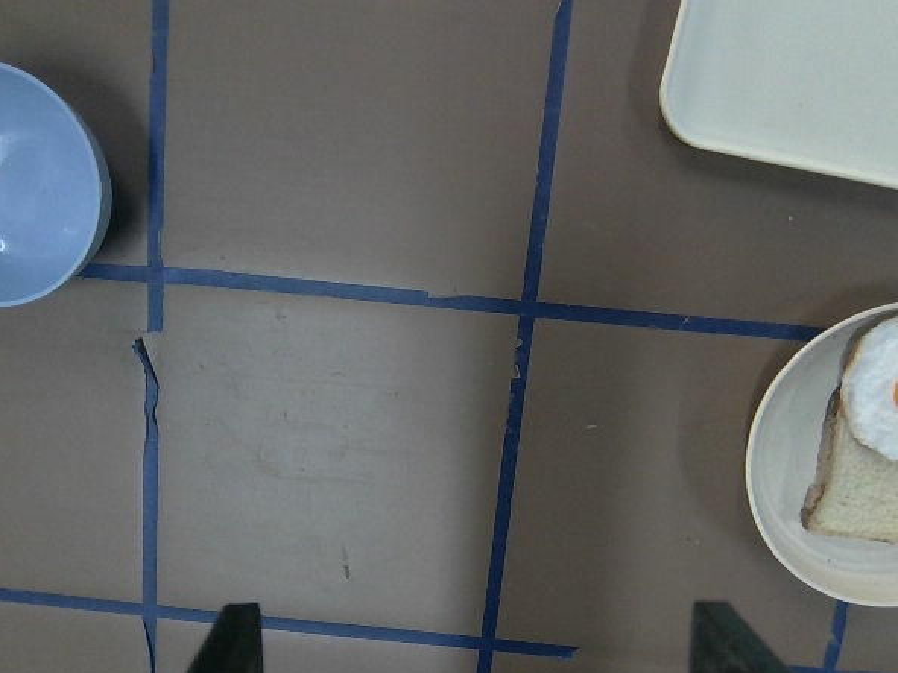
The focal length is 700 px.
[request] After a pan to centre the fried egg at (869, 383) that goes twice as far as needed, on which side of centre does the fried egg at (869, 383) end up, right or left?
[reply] left
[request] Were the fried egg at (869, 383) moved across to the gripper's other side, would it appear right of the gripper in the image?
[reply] no
